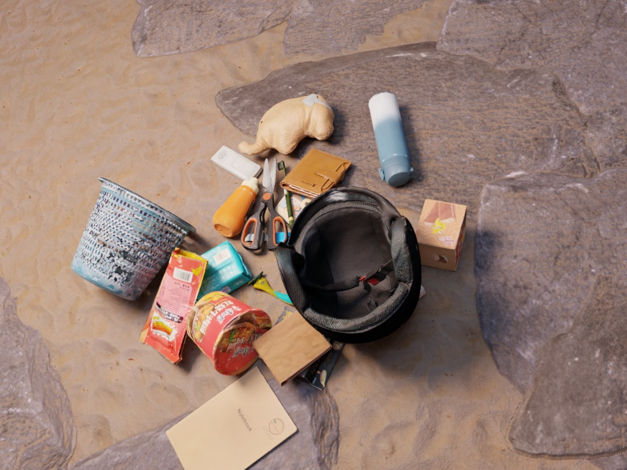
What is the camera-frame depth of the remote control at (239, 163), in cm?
137.7
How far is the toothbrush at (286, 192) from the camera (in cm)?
128.3
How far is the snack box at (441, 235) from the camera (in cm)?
112.4
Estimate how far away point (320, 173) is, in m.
1.267
